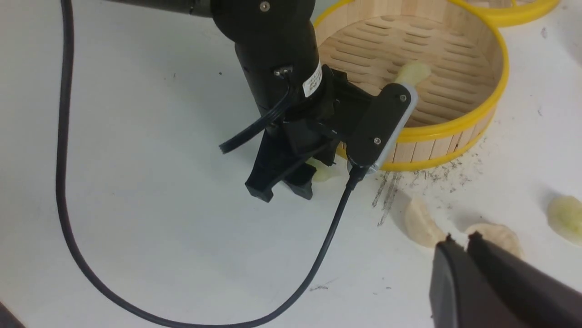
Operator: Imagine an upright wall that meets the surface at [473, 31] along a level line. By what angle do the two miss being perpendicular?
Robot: 85 deg
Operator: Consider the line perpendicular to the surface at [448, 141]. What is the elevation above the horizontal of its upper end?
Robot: 1 deg
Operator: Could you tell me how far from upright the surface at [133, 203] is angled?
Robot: 90 deg
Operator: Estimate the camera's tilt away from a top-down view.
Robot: 34 deg
